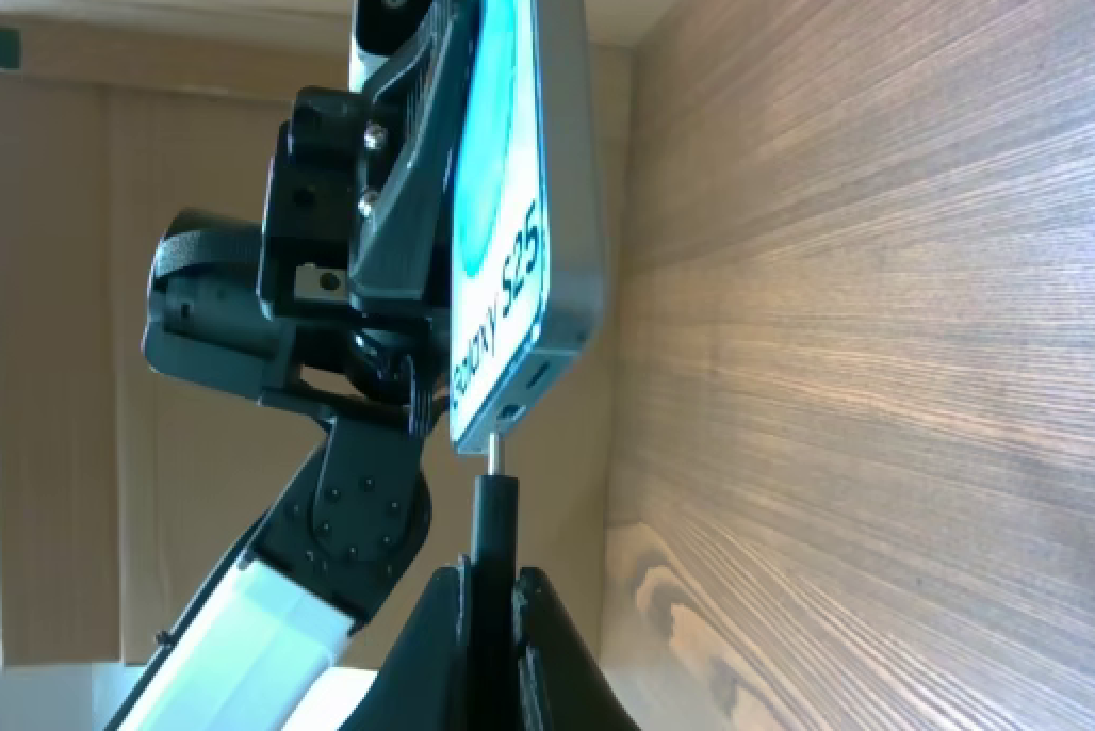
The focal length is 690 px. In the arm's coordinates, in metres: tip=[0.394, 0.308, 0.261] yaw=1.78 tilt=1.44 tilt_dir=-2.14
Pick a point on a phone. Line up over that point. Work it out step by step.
Phone: pixel (531, 265)
Where the gripper would land: right of the picture
Gap right in the picture ≈ 0.027 m (as if seen from straight overhead; perspective puts the point's pixel left of the landing spot)
Gap up in the picture ≈ 0.038 m
Picture right, in the arm's axes = (cos(yaw), sin(yaw)) = (cos(1.78), sin(1.78)) = (-0.208, 0.978)
Picture up, in the arm's axes = (-sin(yaw), cos(yaw)) = (-0.978, -0.208)
Move = gap right * picture right + gap up * picture up = 0.027 * (-0.208, 0.978) + 0.038 * (-0.978, -0.208) = (-0.043, 0.019) m
Goal = tip + move = (0.394, 0.308) + (-0.043, 0.019) = (0.351, 0.327) m
Distance to move = sqrt((-0.043)^2 + 0.019^2) = 0.047 m
Already lined up (within 0.02 m)? 0.047 >= 0.02, so no
